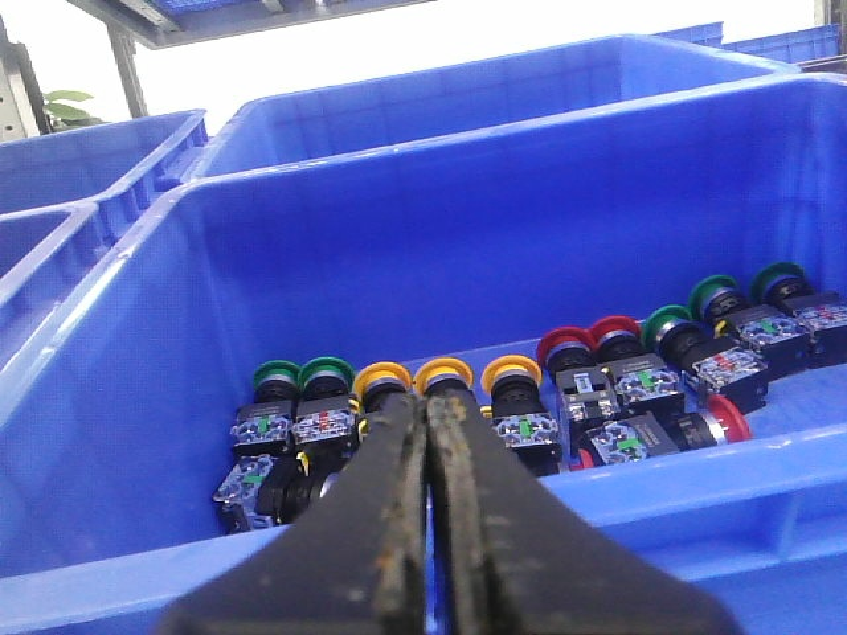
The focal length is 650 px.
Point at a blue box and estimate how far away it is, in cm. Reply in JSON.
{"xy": [312, 125], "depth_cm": 71.8}
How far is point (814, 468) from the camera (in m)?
0.138
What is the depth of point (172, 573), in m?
0.139
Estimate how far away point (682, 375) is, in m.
0.398
